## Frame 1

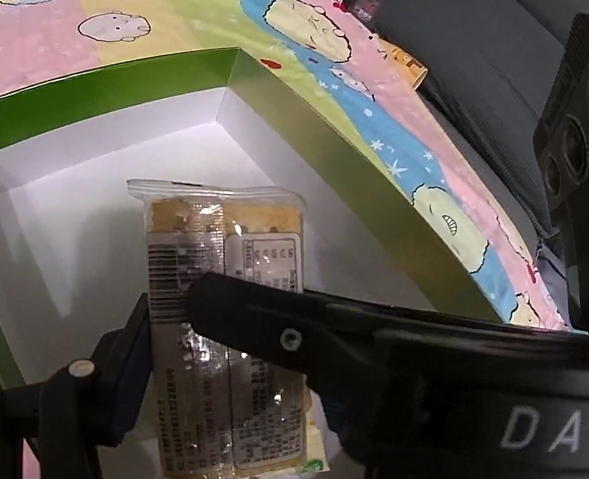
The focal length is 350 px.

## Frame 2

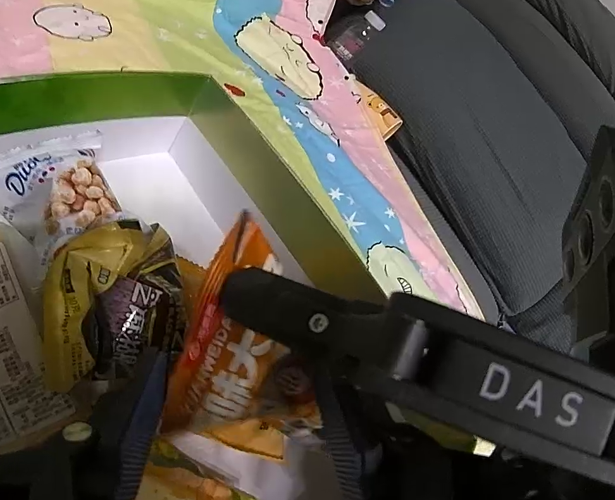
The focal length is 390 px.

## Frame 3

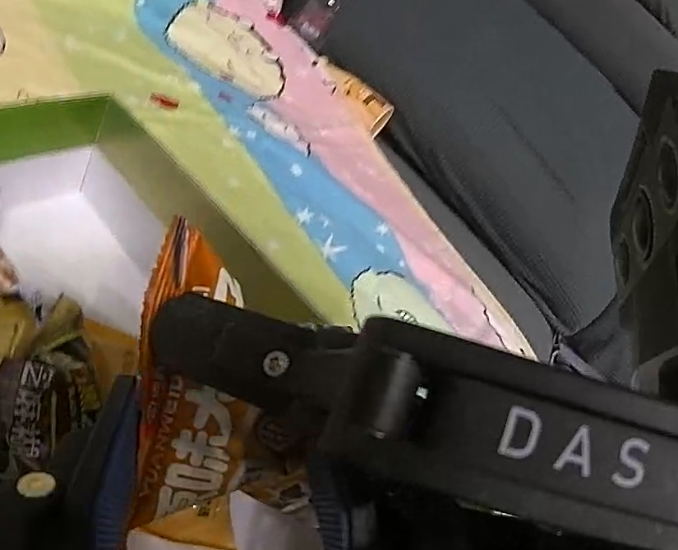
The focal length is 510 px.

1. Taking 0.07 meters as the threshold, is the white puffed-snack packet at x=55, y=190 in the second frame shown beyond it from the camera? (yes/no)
yes
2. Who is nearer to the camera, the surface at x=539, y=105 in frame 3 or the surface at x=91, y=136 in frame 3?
surface at x=91, y=136 in frame 3
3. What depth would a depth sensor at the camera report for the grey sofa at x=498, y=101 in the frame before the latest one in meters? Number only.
0.637
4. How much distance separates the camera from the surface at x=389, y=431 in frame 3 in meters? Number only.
0.058
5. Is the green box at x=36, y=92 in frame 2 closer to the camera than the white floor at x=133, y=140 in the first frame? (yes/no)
yes
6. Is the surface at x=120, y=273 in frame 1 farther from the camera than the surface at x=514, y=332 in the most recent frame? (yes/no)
no
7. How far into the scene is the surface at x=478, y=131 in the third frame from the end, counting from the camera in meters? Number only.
0.561
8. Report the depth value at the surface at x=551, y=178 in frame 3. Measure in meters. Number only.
0.640
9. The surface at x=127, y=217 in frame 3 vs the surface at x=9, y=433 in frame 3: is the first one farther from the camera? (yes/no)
yes
